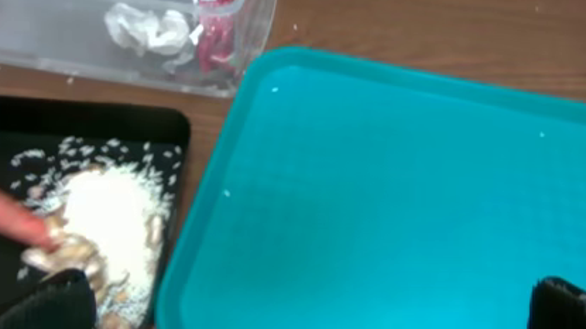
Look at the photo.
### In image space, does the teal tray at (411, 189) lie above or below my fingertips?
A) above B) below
A

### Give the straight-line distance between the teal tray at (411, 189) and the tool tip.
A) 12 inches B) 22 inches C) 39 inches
A

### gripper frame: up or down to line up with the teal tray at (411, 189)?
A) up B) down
B

